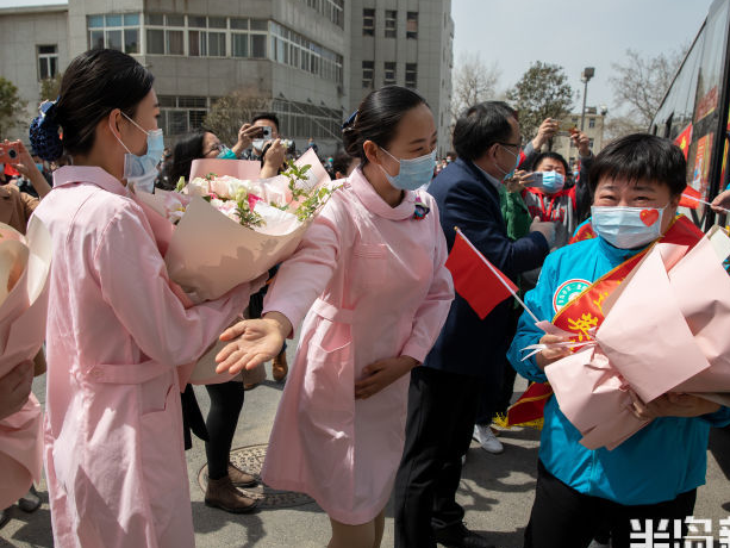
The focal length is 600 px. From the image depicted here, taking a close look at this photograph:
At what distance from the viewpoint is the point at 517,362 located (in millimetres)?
2231

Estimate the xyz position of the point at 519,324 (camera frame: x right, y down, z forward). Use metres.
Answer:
(0.61, 0.20, 2.36)

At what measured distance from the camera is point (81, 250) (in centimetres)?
161

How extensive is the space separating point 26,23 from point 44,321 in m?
41.7

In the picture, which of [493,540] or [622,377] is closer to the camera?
[622,377]

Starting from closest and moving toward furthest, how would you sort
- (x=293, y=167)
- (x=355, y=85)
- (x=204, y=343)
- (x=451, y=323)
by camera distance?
1. (x=204, y=343)
2. (x=293, y=167)
3. (x=451, y=323)
4. (x=355, y=85)

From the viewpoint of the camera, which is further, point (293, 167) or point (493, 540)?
point (493, 540)

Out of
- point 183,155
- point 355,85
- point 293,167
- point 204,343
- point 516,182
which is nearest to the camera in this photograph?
point 204,343

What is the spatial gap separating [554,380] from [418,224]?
0.83 m

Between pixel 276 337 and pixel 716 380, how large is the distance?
1216 mm

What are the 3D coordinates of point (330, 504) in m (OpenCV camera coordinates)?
(-0.12, 0.83, 2.15)

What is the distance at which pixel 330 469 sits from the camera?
216 cm

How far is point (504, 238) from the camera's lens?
288 centimetres

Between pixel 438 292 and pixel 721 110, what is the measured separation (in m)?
3.20

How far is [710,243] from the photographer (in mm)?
1698

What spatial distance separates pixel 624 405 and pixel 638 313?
31 centimetres

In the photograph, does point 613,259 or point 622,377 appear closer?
point 622,377

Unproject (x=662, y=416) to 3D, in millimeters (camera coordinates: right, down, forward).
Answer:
(932, 445, 1854)

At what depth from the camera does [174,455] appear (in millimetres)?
1798

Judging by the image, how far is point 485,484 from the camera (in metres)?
3.84

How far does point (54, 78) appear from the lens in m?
31.8

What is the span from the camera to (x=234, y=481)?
3727mm

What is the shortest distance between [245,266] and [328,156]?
35.1 meters
